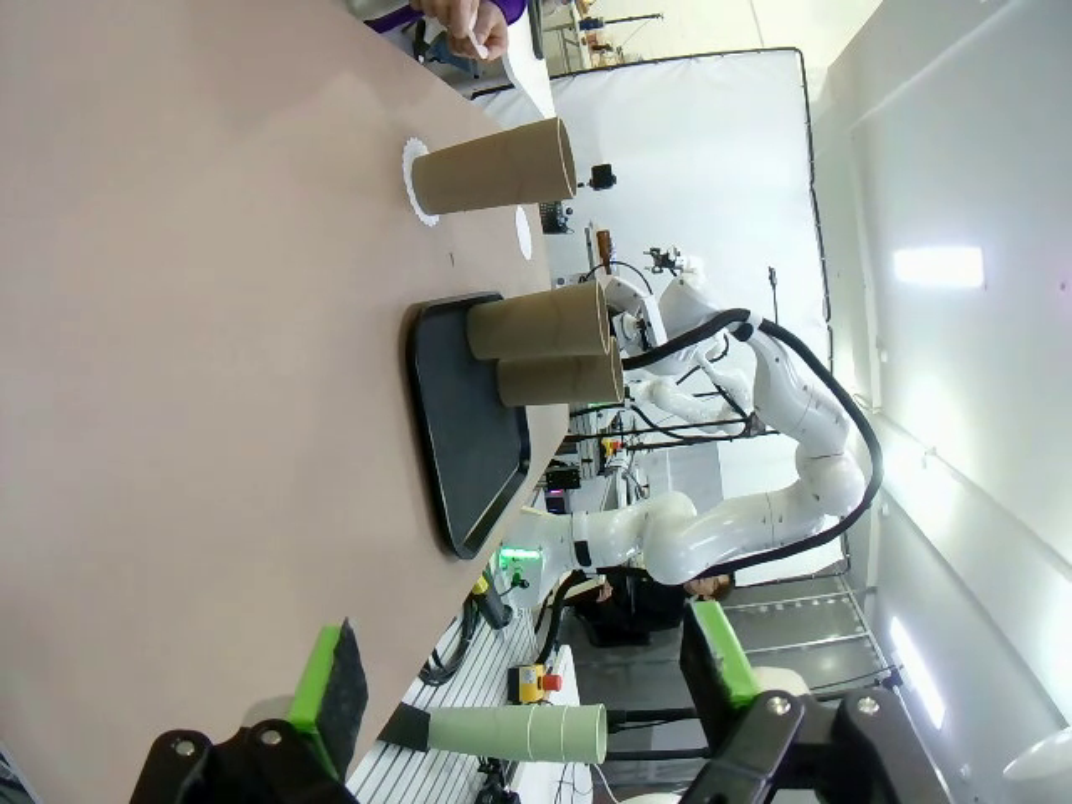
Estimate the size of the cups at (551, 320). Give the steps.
True span ≈ 15.9 cm
Edge pixels: (468, 325), (607, 317)
Apparent span = √((607 - 468)² + (325 - 317)²) = 139 px
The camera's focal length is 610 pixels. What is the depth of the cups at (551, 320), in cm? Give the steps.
Depth = focal length × true span / apparent span = 610 × 15.9 / 139 = 69.8 cm
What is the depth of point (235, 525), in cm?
30.5
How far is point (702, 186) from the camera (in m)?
3.365
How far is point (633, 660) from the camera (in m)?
4.120
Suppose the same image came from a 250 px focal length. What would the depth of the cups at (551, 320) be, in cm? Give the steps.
Depth = focal length × true span / apparent span = 250 × 15.9 / 139 = 28.6 cm
